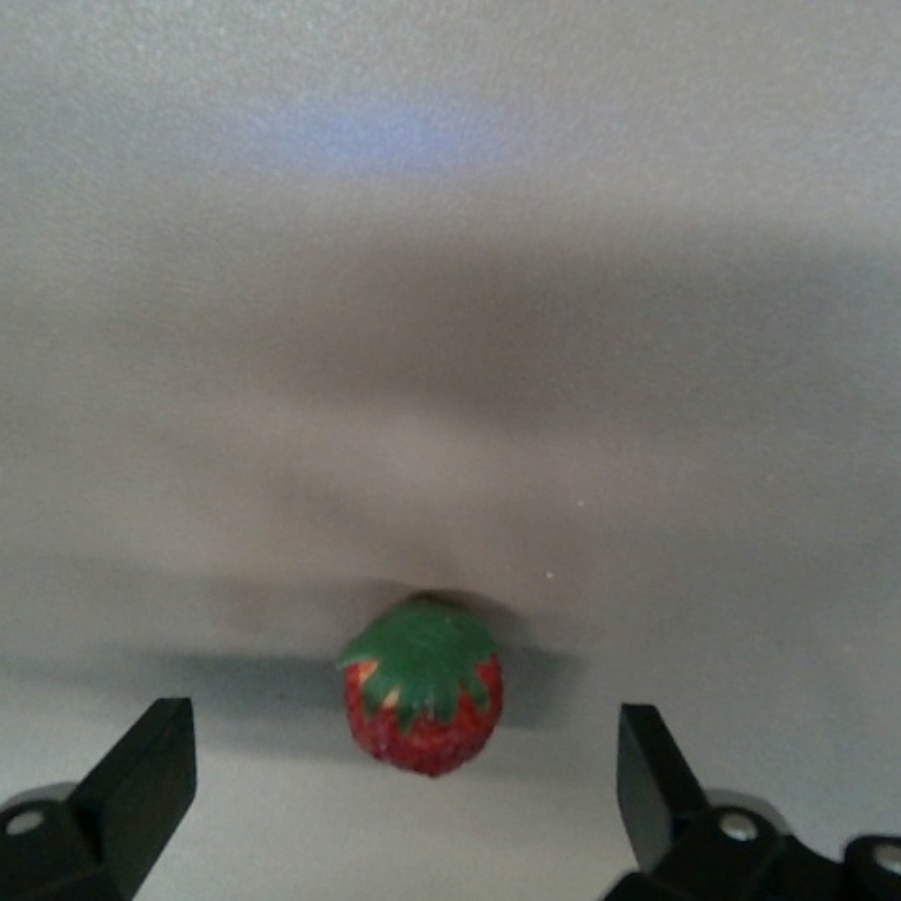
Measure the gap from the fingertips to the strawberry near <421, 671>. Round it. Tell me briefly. From the fingertips, the distance to the strawberry near <421, 671> comes to 4 cm.
